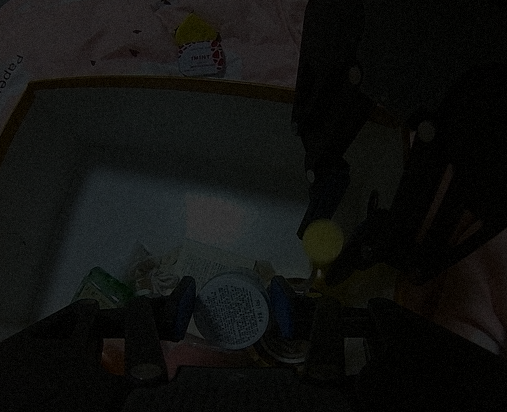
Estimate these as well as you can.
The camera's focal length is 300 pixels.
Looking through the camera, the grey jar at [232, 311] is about 0.142 m away.
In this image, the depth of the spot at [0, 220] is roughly 0.188 m.
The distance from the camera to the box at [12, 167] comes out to 0.194 m.
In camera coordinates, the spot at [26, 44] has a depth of 0.366 m.
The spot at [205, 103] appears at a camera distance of 0.190 m.
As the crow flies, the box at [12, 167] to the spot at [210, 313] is 0.206 m.
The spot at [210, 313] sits 0.142 m from the camera.
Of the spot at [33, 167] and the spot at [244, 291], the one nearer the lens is the spot at [244, 291].
